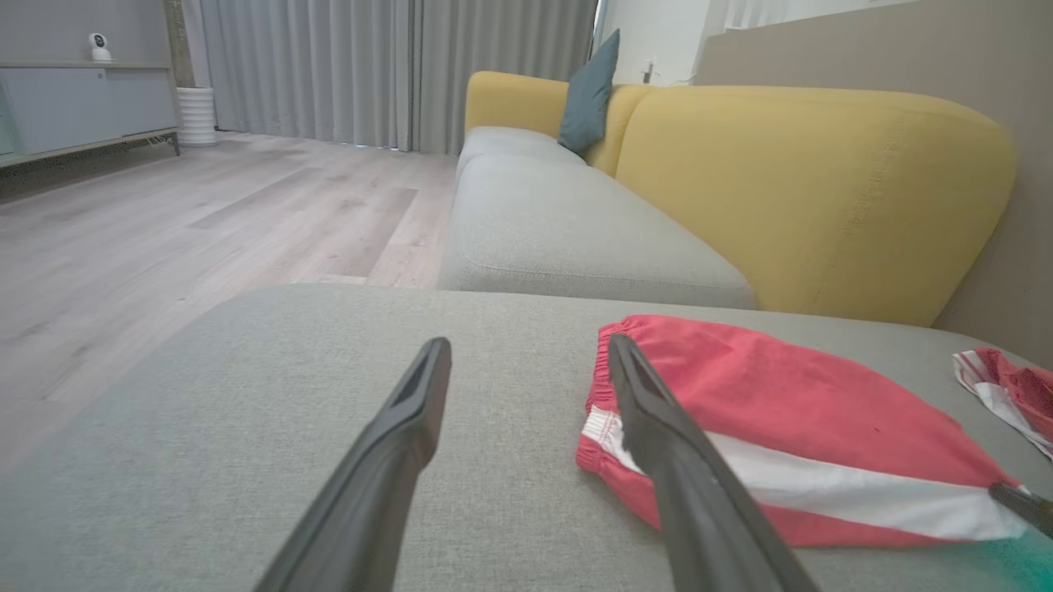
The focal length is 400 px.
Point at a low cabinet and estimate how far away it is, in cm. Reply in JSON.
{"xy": [83, 106], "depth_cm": 166.3}
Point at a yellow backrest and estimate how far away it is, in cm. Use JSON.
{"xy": [806, 182], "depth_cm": 67.5}
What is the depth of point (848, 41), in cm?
94.9
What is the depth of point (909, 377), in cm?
39.6
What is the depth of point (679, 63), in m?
1.777
